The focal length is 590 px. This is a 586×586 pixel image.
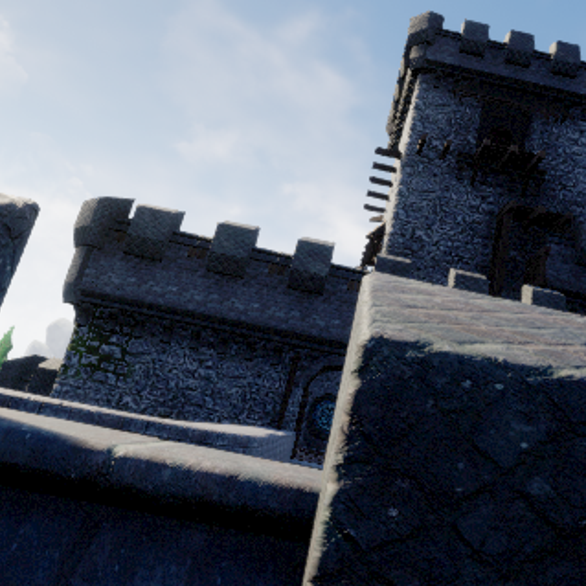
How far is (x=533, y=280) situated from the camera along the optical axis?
1004 inches

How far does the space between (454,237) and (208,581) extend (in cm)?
2689

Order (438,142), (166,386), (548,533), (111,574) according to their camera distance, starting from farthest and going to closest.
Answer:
(438,142) > (166,386) > (111,574) > (548,533)

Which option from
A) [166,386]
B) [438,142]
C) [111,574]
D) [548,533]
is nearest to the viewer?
[548,533]

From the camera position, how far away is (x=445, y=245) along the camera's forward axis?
90.0 feet

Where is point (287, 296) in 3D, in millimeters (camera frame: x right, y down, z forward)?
(-60, 54, 22079)

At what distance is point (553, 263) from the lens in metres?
24.6

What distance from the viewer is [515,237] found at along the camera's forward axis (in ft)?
89.7

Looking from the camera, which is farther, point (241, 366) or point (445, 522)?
point (241, 366)

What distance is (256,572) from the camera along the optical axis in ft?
7.06

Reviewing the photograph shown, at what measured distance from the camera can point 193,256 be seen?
2251 cm

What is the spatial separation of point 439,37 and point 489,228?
10.8m

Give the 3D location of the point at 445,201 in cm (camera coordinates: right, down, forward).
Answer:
(759, -458, 2791)

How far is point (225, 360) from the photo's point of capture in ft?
72.7

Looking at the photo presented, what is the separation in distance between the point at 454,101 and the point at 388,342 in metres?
30.3

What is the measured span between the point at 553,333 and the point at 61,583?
1912mm

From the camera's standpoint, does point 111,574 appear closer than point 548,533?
No

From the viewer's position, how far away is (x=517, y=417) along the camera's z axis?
1619mm

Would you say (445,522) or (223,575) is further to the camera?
(223,575)

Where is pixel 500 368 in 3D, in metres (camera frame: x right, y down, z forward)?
(0.61, 0.22, 1.66)

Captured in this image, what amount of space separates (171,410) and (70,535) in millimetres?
19954

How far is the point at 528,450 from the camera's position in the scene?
1599 millimetres

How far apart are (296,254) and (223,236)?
109 inches
